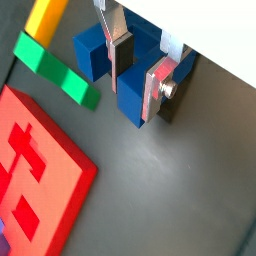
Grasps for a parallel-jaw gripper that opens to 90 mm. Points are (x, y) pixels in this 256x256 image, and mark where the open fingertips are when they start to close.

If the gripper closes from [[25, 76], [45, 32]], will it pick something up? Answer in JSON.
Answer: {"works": true}

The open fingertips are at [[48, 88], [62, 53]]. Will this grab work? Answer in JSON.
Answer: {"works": true}

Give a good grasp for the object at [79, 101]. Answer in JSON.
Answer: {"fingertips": [[45, 87], [60, 50]]}

